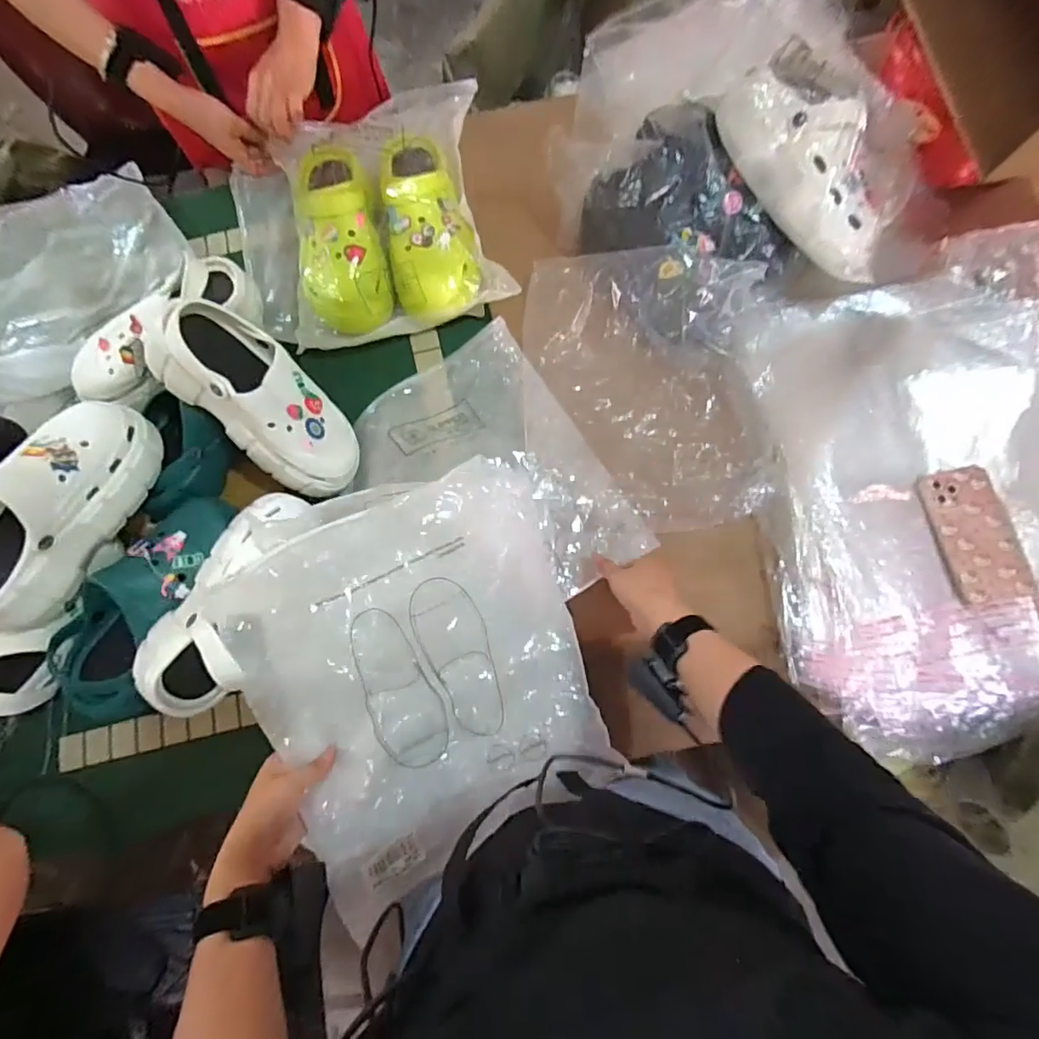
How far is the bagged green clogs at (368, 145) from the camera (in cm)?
71.8
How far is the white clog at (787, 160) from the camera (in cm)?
65.4
